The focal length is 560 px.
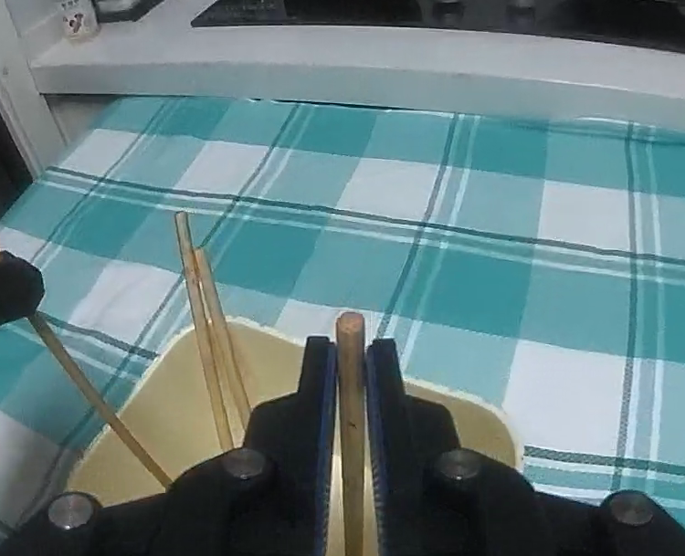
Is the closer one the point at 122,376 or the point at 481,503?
the point at 481,503

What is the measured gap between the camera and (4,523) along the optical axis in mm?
311

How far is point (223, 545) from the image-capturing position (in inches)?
2.65

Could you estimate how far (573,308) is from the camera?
14.62 inches

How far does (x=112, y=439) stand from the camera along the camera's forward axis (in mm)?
221

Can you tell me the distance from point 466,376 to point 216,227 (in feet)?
0.820

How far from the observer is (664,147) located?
459 millimetres

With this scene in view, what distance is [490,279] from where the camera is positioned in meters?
0.399

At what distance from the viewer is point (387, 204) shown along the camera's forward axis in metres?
0.467

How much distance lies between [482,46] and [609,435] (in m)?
0.402

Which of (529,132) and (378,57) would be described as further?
(378,57)

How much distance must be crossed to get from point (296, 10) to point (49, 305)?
17.73 inches

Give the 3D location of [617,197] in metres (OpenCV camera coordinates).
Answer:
(0.234, -0.063, 0.434)

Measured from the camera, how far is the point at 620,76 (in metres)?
0.462

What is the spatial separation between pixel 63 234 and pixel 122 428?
1.147ft

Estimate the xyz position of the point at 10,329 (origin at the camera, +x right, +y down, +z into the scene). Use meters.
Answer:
(-0.288, 0.053, 0.429)

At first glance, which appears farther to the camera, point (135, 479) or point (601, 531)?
point (135, 479)

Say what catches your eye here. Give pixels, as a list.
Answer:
- upright chopstick (352, 450)
- holder (447, 423)
